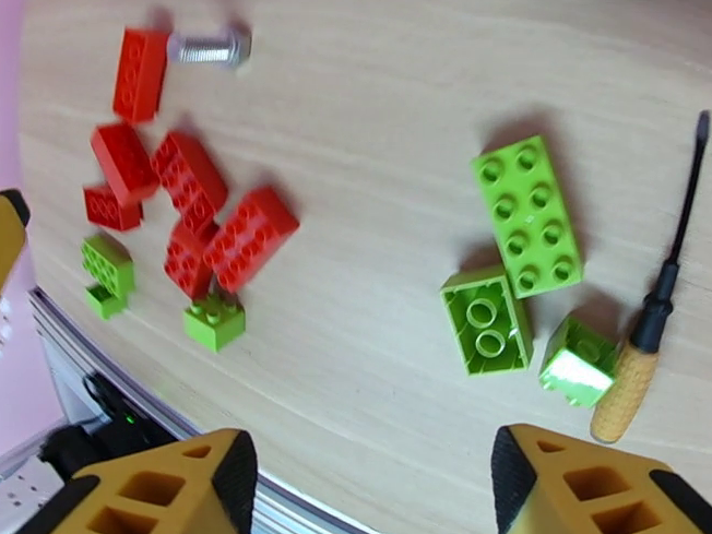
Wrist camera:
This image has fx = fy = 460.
Which of the screwdriver seen at column 618, row 406 and the bolt seen at column 229, row 49 is closer to the fingertips? Answer: the screwdriver
